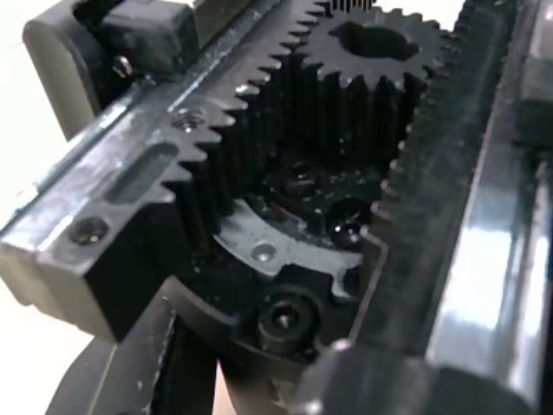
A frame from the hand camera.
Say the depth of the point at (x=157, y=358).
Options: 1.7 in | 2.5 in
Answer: 2.5 in
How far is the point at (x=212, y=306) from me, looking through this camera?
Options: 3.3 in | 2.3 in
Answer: 2.3 in
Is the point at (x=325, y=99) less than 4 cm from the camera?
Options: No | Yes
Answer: No
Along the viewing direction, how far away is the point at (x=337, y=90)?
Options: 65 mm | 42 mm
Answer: 65 mm
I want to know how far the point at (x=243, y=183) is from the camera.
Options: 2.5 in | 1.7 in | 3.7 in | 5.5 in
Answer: 2.5 in
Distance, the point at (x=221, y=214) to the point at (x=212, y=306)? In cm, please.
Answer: 1.0 cm
